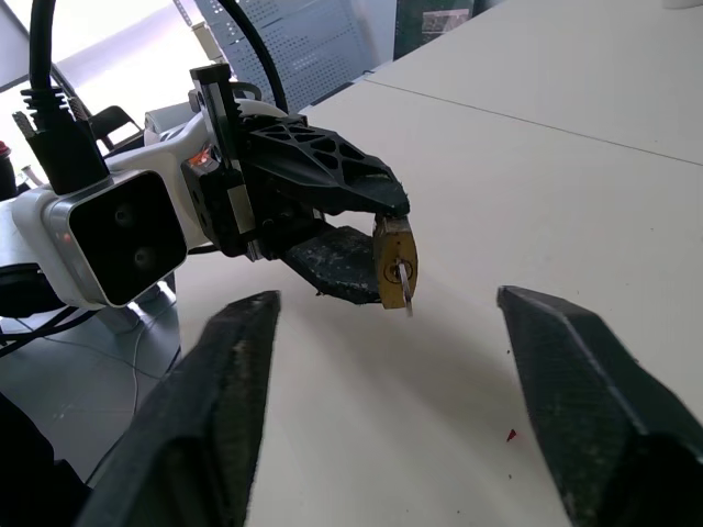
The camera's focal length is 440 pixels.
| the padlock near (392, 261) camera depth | 12 centimeters |
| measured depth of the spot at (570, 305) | 8 centimeters |
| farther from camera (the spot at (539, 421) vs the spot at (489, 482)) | The spot at (489, 482) |
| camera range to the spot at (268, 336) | 9 centimeters |
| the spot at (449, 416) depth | 22 centimeters |
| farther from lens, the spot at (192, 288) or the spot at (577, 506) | The spot at (192, 288) |
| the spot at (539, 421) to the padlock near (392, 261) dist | 5 centimeters |
